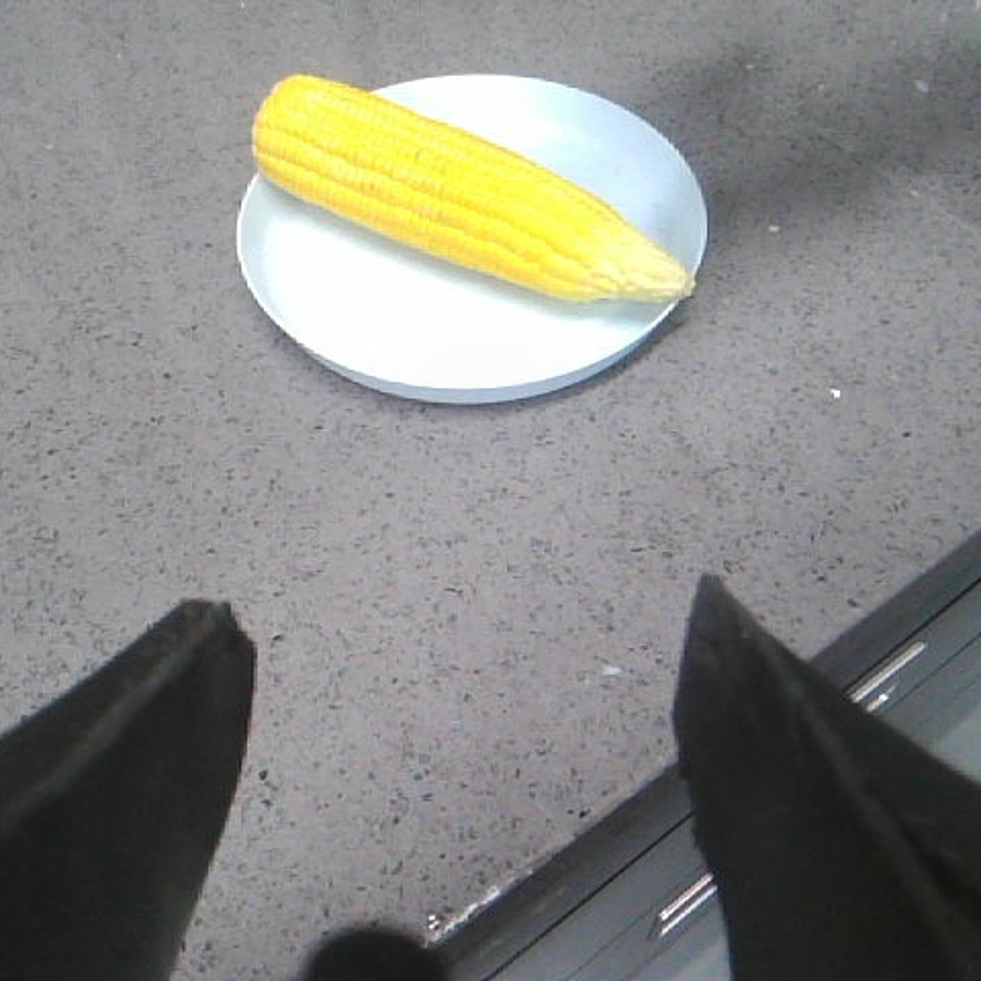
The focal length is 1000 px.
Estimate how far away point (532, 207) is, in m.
0.355
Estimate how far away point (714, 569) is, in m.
0.316
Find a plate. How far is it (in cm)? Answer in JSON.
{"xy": [411, 325], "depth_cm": 38.0}
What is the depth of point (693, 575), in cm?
31.5
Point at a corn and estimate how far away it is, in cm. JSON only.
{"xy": [356, 154], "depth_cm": 37.2}
